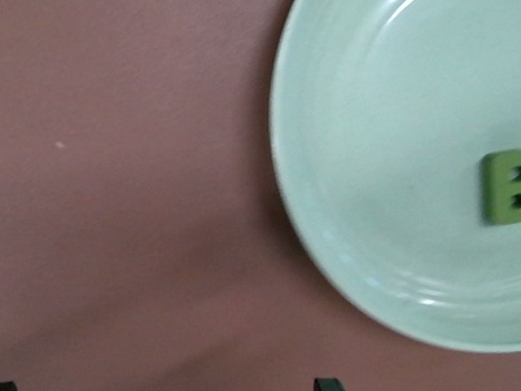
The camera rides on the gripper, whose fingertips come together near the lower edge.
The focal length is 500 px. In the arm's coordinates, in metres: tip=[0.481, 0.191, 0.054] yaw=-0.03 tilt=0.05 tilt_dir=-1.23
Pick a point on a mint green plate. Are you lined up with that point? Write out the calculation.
Mint green plate: pixel (447, 35)
Where the gripper would land: (170, 317)
Gap right in the picture ≈ 0.117 m
Gap up in the picture ≈ 0.120 m
Picture right, in the arm's axes = (cos(yaw), sin(yaw)) = (cos(-0.03), sin(-0.03)) = (1.000, -0.030)
Picture up, in the arm's axes = (-sin(yaw), cos(yaw)) = (0.030, 1.000)
Move = gap right × picture right + gap up × picture up = 0.117 × (1.000, -0.030) + 0.120 × (0.030, 1.000) = (0.121, 0.116) m
New position = tip + move = (0.481, 0.191) + (0.121, 0.116) = (0.602, 0.307) m
Length of the move = √(0.121² + 0.116²) = 0.168 m
Lined up (within 0.02 m)? 0.168 ≥ 0.02, so no
